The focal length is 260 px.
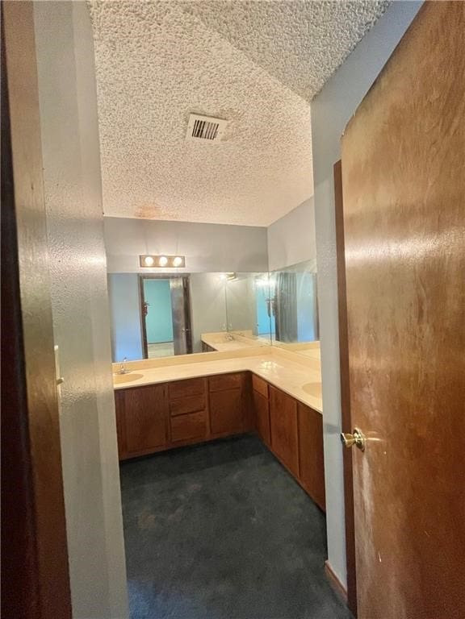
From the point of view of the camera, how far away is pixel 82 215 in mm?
761

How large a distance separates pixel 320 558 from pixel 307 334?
1.69 m

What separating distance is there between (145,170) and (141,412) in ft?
6.87

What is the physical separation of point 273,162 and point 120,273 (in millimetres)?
1954

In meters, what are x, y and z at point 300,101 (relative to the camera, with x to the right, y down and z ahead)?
(0.35, -1.08, 1.33)

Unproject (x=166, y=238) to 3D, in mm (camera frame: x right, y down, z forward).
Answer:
(-778, -845, 3035)

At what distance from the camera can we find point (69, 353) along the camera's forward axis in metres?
0.62

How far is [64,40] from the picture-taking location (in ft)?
2.18

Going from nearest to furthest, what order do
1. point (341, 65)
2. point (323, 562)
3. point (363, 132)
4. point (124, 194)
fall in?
point (363, 132), point (341, 65), point (323, 562), point (124, 194)

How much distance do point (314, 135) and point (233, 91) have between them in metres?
0.45

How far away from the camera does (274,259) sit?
3.30 metres

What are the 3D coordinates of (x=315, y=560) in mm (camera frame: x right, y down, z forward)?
(474, 1439, 1469)

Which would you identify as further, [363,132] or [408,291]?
[363,132]

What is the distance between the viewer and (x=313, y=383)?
86.1 inches

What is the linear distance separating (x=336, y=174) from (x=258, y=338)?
2.47m

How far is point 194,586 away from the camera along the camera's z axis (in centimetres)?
136

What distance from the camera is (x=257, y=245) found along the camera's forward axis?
3.43 metres

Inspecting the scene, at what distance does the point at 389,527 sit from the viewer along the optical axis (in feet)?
2.45

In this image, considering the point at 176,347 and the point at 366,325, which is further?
the point at 176,347

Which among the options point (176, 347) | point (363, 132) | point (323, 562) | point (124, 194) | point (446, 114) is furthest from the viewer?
point (176, 347)

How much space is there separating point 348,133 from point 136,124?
1.18m

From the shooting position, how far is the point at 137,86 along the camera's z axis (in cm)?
120

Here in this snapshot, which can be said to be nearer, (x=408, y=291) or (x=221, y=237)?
(x=408, y=291)
